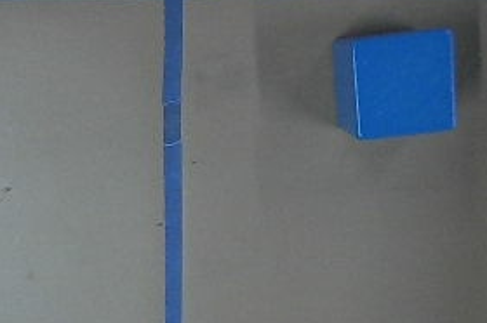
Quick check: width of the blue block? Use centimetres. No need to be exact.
6 cm

